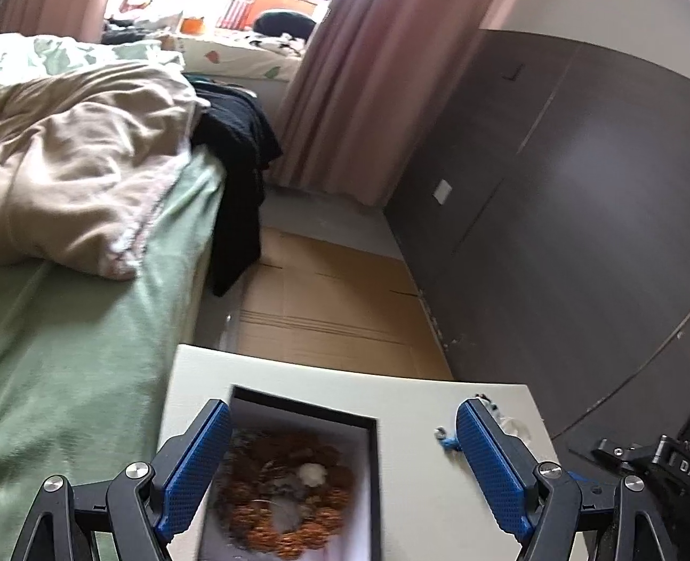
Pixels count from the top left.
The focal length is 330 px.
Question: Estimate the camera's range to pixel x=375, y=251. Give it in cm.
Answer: 145.0 centimeters.

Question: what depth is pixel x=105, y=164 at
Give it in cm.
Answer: 33.2 centimeters.

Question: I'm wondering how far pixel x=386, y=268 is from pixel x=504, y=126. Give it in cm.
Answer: 75.8 centimeters.

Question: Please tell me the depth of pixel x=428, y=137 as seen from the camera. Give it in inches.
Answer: 58.2 inches.

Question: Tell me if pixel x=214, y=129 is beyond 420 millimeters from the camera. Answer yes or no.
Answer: Yes.

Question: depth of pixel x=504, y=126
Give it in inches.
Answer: 39.3 inches.

